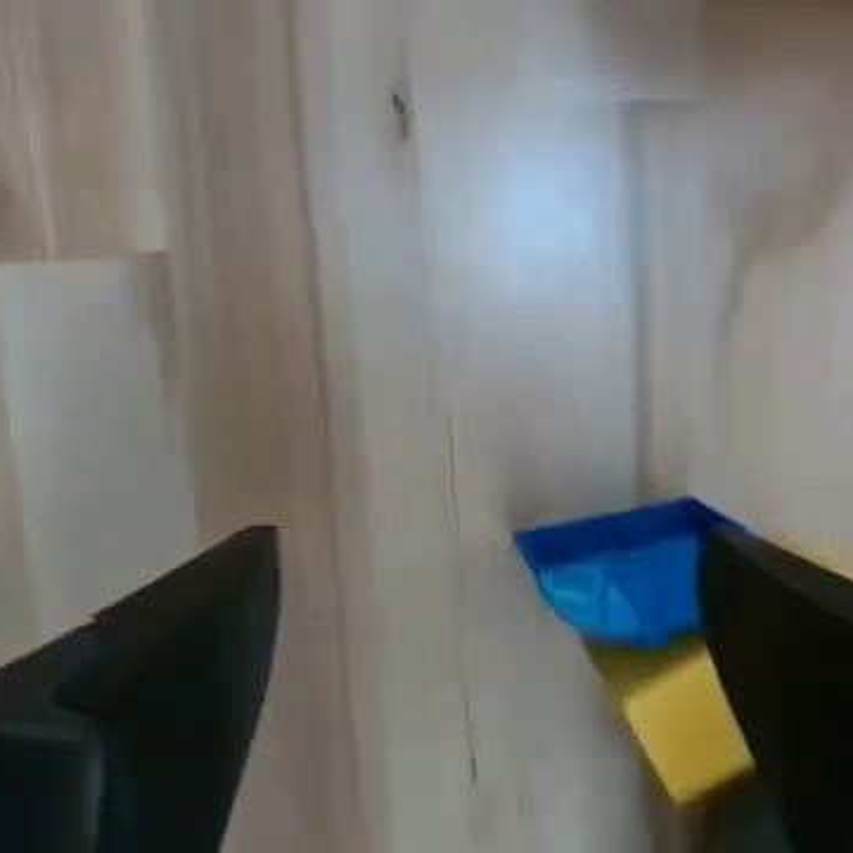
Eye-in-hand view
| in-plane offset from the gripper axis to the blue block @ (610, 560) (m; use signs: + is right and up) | [0.032, -0.029] |
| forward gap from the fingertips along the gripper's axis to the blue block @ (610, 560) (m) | 0.051 |
